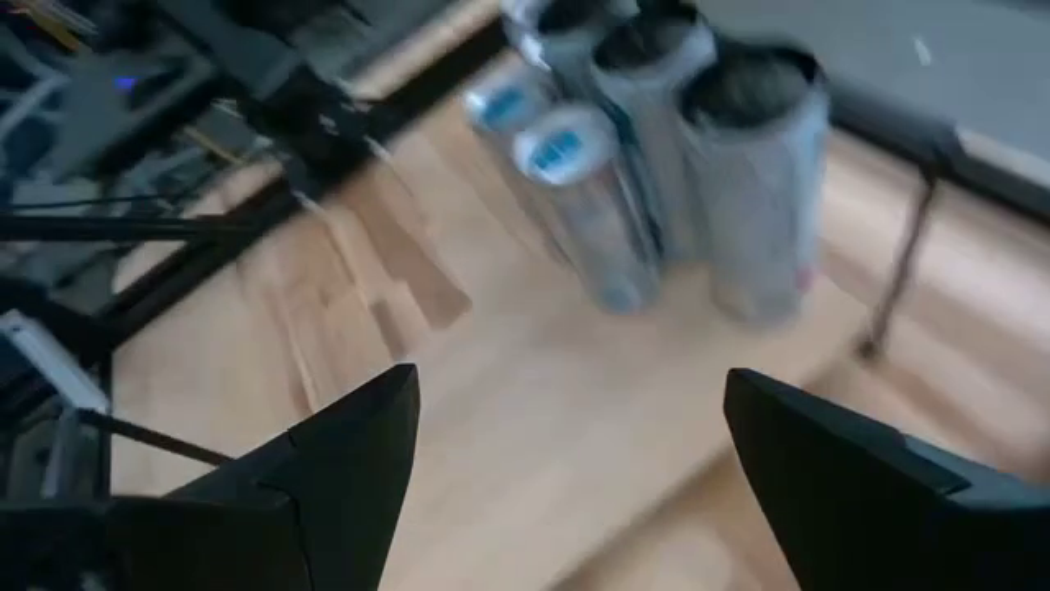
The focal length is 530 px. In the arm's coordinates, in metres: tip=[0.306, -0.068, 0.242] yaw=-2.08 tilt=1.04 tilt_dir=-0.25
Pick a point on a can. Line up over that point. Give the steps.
Can: pixel (566, 148)
Where the gripper would land: (728, 569)
Offset right in the picture ≈ -0.023 m
Offset up in the picture ≈ 0.164 m
Picture right, in the arm's axes = (cos(yaw), sin(yaw)) = (cos(-2.08), sin(-2.08)) = (-0.487, -0.873)
Picture up, in the arm's axes = (-sin(yaw), cos(yaw)) = (0.873, -0.487)
Move = offset right × picture right + offset up × picture up = -0.023 × (-0.487, -0.873) + 0.164 × (0.873, -0.487) = (0.154, -0.060) m
New position = tip + move = (0.306, -0.068) + (0.154, -0.060) = (0.460, -0.128) m
Length of the move = √(0.154² + (-0.060)²) = 0.165 m
Already lined up (within 0.02 m)? 0.165 ≥ 0.02, so no
